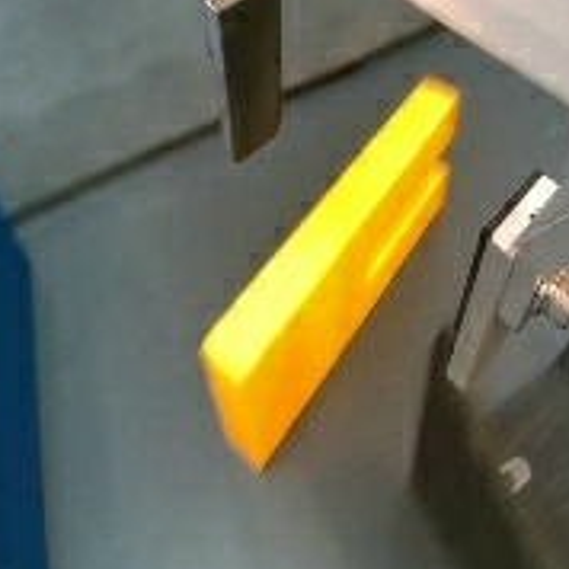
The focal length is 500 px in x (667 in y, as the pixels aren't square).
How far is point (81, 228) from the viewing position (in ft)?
0.959

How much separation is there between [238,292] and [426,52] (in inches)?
7.84

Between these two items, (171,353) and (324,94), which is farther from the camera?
(324,94)

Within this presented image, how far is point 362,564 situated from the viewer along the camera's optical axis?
0.594 feet

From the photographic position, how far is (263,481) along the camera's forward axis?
7.98 inches

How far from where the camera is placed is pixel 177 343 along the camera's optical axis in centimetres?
24.3

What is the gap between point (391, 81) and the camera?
13.30 inches

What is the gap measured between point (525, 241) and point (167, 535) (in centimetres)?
15.7

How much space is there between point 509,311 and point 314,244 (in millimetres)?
95

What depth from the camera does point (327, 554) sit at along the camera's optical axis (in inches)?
7.26

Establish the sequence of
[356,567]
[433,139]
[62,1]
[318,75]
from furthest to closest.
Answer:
[318,75], [62,1], [433,139], [356,567]

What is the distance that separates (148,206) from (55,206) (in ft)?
0.180

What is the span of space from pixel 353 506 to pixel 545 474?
0.246 ft

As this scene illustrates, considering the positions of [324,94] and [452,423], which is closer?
[452,423]

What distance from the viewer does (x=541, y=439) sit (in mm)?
191

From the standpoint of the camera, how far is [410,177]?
0.224 metres

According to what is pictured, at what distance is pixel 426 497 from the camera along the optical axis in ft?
0.625

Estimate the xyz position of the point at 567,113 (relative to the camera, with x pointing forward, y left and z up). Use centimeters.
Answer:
(30.5, -17.6, 8.0)

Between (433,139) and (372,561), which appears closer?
(372,561)

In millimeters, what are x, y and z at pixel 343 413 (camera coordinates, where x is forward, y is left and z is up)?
(214, -26, -42)

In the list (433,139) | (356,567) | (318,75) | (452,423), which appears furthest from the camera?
(318,75)

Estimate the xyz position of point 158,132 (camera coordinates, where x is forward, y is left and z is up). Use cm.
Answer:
(31.2, 7.5, 6.8)

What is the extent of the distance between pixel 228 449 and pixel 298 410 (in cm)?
3.2
